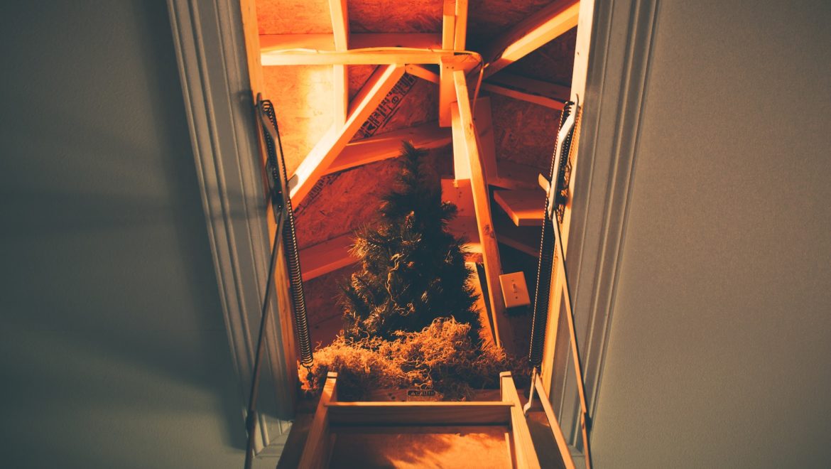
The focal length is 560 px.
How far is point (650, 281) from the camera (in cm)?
142.6
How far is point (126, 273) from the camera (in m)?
1.438
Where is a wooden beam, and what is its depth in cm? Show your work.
Pixel: (483, 212)
Edge pixels: (458, 69), (508, 349)
Size in the image = √((508 − 458)² + (349 − 69)²) = 284 px
Actual size ≈ 117.7 cm
Depth = focal length × actual size / size in the image = 560 × 117.7 / 284 = 232.1 cm
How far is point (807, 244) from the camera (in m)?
1.403
